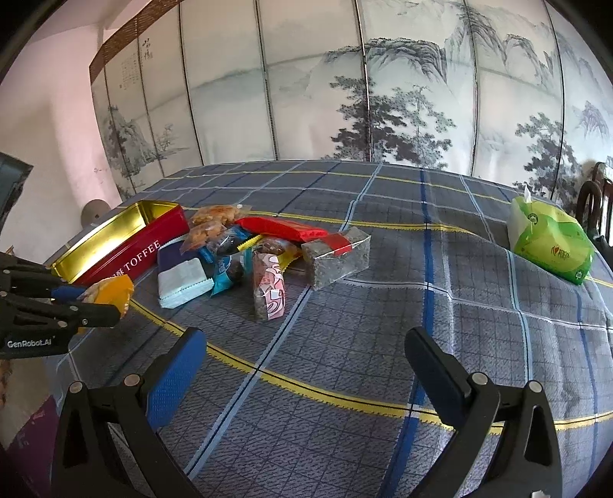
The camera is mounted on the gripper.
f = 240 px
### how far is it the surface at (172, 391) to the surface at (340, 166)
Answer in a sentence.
I'd say 55.3 cm.

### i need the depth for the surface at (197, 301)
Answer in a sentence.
The camera is 20.6 cm from the surface at (197, 301).

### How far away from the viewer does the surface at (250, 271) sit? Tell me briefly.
Estimated at 20.5 cm.

